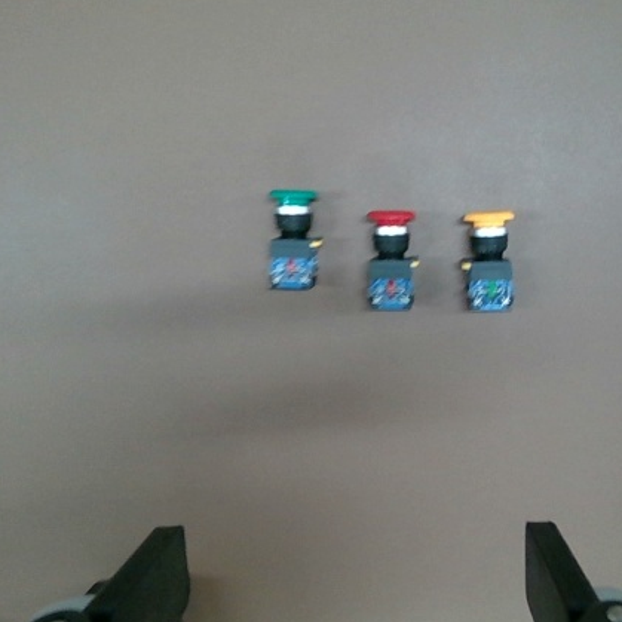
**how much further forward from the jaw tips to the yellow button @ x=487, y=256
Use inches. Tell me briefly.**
About 12.0 inches.

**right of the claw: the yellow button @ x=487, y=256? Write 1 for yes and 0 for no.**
1

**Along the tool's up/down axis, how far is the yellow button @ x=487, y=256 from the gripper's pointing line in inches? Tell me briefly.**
3.1 inches up.

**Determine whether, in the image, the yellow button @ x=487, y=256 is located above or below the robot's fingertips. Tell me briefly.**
In the image, the yellow button @ x=487, y=256 is above the robot's fingertips.

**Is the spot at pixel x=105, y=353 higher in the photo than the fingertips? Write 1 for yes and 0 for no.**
1.

